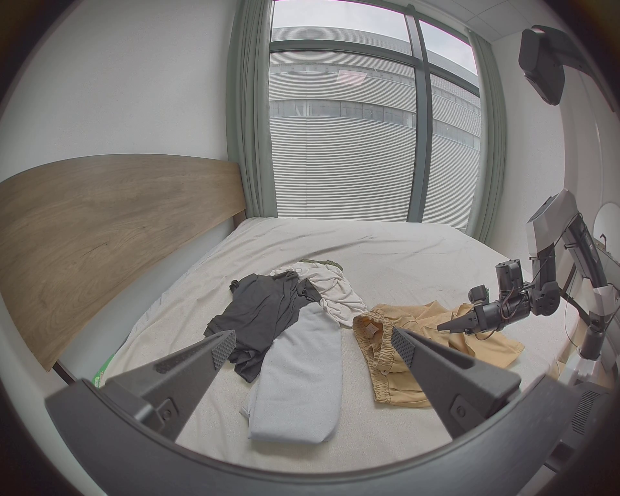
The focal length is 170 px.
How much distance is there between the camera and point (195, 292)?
18.70 inches

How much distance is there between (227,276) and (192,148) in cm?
75.4

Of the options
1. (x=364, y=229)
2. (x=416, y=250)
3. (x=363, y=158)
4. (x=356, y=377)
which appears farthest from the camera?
(x=363, y=158)

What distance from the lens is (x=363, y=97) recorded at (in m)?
1.12

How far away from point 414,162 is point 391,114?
1.634 ft

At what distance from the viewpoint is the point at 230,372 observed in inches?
10.47

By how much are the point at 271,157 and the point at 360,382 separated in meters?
1.43

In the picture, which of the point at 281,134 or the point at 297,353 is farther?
the point at 281,134

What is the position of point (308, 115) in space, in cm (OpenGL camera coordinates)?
(-1.7, 112.9, -120.0)

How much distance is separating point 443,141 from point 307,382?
2.01 meters

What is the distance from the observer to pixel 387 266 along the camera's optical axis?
68.0 centimetres

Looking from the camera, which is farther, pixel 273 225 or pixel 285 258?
pixel 273 225

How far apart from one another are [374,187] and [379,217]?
0.29m

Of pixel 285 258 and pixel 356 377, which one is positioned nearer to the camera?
pixel 356 377

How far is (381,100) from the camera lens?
1.13 meters

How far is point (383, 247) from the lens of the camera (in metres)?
0.86

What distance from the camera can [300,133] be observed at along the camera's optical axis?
4.137 ft

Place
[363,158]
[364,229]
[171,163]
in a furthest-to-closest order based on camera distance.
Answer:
1. [363,158]
2. [364,229]
3. [171,163]

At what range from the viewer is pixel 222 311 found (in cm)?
42.7

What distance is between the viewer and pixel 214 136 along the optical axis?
92.6 cm

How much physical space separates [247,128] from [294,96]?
1.726 feet

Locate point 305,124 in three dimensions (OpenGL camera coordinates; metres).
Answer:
(-0.042, 1.056, -1.227)

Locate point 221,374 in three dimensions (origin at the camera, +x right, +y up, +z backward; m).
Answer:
(-0.176, -0.251, -0.257)
